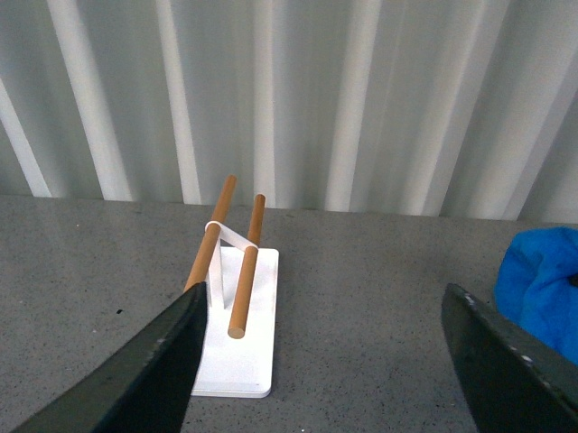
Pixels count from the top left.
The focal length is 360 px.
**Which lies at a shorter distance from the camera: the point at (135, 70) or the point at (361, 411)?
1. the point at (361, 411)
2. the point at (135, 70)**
1.

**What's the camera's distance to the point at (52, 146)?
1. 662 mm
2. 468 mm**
1.

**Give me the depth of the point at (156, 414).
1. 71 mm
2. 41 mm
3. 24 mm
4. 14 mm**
1.

